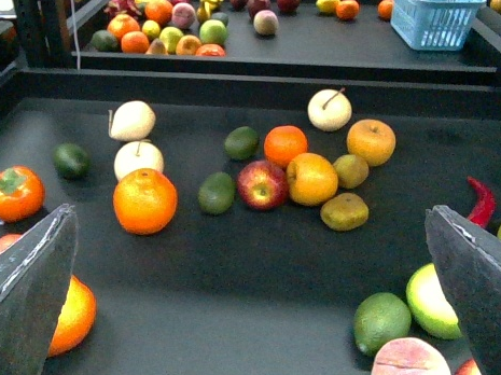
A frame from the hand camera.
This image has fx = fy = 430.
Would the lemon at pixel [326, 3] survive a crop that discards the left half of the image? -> yes
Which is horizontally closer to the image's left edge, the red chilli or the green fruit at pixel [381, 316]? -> the green fruit
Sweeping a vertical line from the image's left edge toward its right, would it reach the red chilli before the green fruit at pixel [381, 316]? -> no
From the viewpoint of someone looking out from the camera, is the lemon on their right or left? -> right
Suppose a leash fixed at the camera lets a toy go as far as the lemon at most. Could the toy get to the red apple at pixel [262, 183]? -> yes
